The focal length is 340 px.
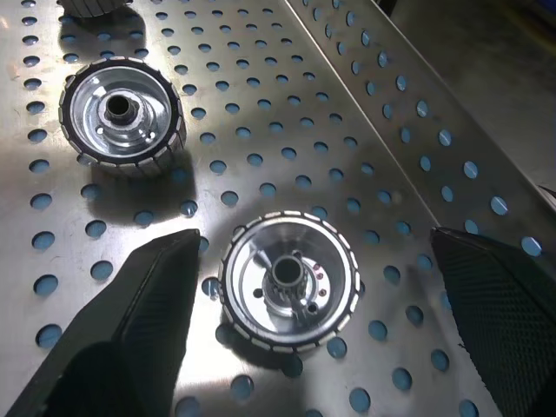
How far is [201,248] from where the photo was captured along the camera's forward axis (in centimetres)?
11.1

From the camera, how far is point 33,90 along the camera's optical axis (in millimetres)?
132

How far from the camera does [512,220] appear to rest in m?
0.108

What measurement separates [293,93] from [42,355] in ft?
0.436

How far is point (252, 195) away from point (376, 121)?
0.069 meters

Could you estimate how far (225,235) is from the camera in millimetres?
112

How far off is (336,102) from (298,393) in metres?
0.121

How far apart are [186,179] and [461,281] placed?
92mm

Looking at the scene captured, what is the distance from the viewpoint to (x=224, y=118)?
139 millimetres

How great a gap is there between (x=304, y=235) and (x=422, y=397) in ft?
0.185

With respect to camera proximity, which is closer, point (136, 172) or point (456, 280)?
point (456, 280)

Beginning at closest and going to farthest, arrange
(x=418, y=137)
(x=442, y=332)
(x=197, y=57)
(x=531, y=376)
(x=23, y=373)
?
1. (x=531, y=376)
2. (x=23, y=373)
3. (x=442, y=332)
4. (x=418, y=137)
5. (x=197, y=57)

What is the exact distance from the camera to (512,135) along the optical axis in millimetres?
155

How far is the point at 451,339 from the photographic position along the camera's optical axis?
10.5 centimetres

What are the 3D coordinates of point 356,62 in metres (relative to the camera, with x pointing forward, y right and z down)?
(0.157, 0.036, -0.070)

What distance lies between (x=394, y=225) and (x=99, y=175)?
10.7 centimetres

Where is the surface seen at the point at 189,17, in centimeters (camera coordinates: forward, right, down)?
(17.4, -4.6, -10.2)

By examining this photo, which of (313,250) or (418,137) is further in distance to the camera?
(418,137)

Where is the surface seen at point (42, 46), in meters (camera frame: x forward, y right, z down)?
(0.145, -0.103, -0.073)

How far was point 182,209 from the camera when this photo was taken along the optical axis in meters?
0.116

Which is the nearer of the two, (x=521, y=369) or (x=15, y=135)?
(x=521, y=369)

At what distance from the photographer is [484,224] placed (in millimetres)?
116

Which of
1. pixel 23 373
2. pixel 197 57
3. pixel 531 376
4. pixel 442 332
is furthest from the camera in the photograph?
pixel 197 57
